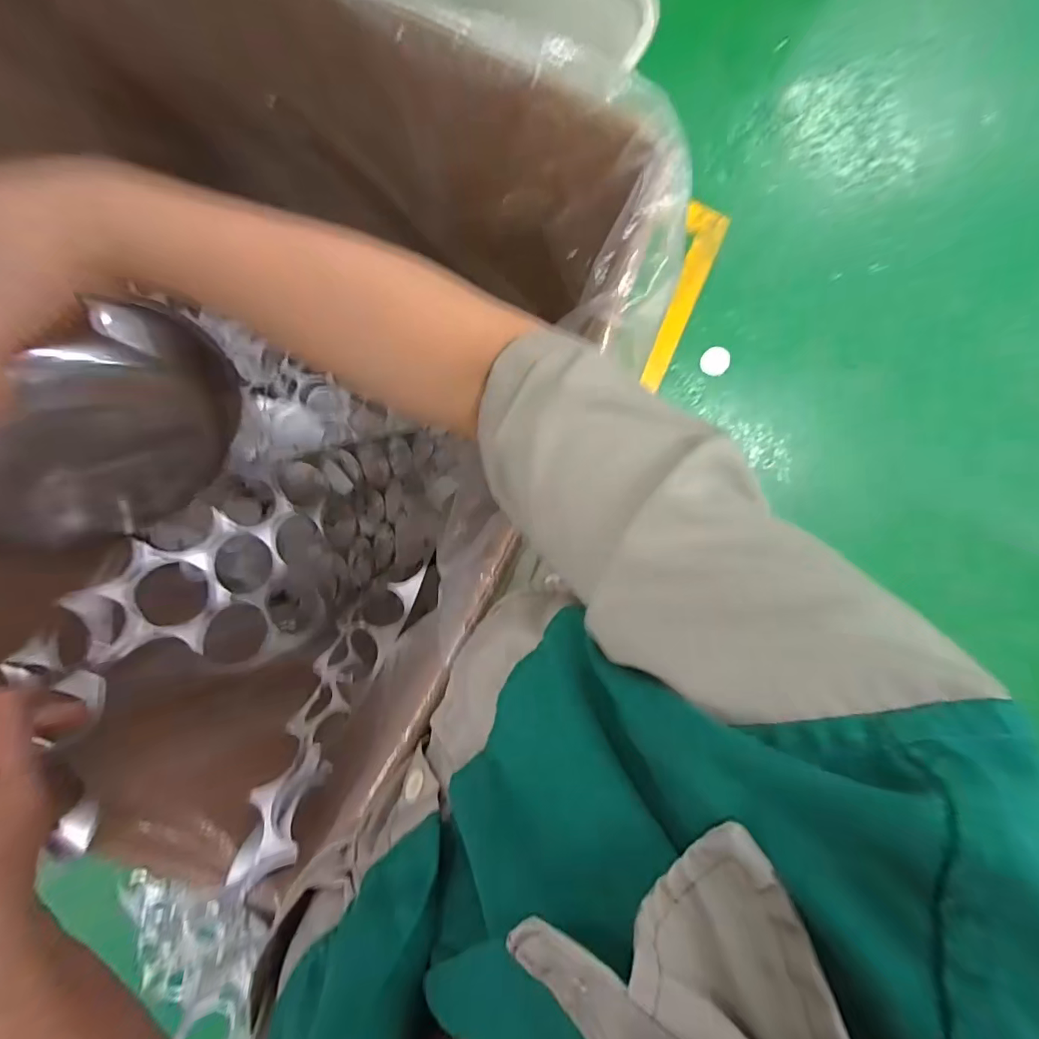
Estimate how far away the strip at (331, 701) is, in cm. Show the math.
Edge pixels: (386, 582), (241, 897)
Real size ≈ 29.2 cm
Apparent size = √((386 − 241)² + (897 − 582)²) = 347 px
Focal length ≈ 490 px
Depth = focal length × real size / apparent size = 490 × 29.2 / 347 = 41.2 cm
